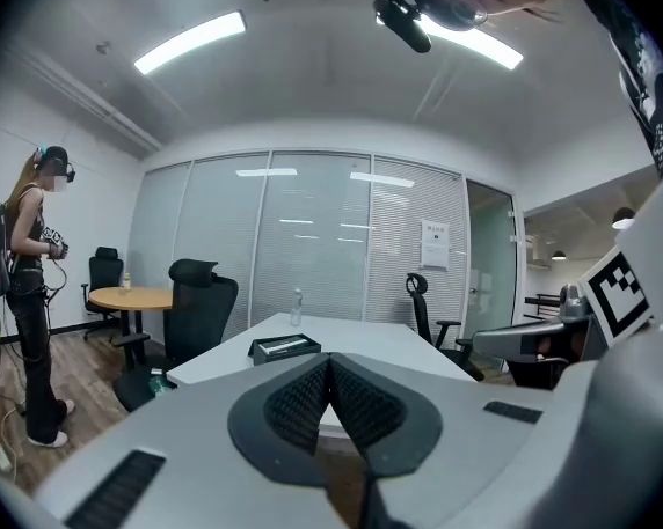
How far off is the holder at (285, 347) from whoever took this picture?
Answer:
1.7 ft
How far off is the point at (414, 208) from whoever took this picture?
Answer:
5.4 ft
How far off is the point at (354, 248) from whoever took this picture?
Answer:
5.3 ft
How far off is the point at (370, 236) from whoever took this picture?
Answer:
5.3 ft
